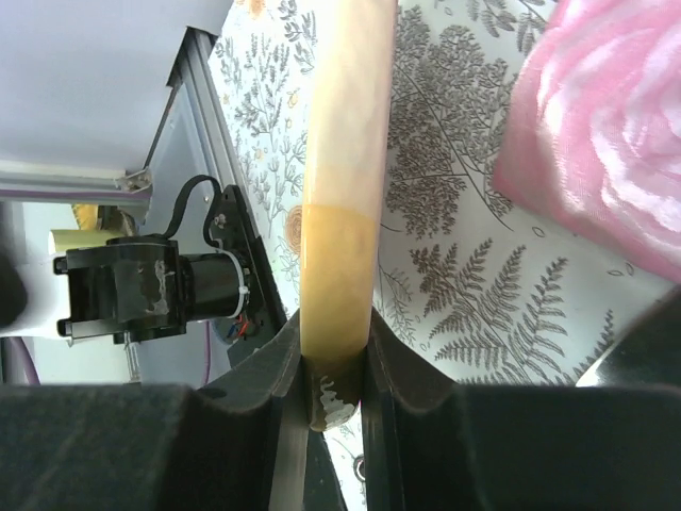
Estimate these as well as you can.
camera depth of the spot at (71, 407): 33 mm
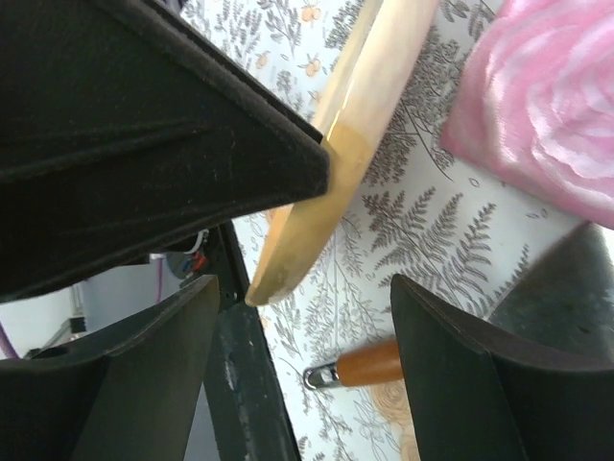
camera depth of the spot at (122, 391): 73 mm
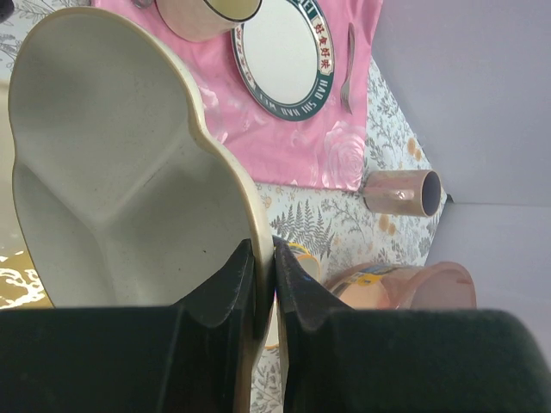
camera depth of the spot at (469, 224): 907 mm
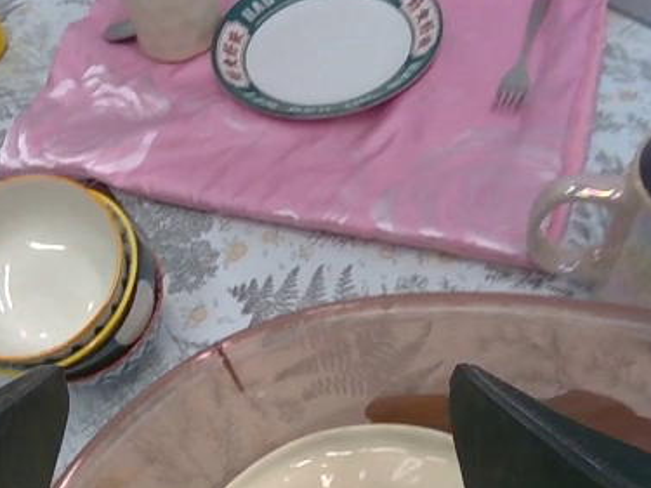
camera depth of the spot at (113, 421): 265 mm
